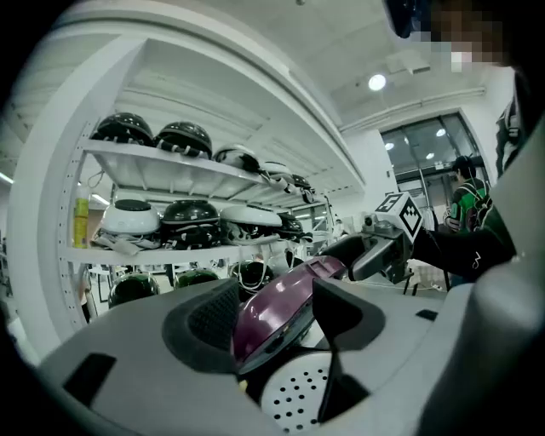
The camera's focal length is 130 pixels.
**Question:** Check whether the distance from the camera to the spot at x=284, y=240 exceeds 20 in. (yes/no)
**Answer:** Yes.

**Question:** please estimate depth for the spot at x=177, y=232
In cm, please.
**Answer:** 46.0 cm.

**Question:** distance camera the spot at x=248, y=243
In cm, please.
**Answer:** 65.9 cm.

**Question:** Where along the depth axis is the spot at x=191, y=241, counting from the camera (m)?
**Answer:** 0.467 m.

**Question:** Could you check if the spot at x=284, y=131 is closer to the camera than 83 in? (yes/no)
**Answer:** Yes.

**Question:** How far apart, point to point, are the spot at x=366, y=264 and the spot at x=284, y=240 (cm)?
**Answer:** 74.4 cm.

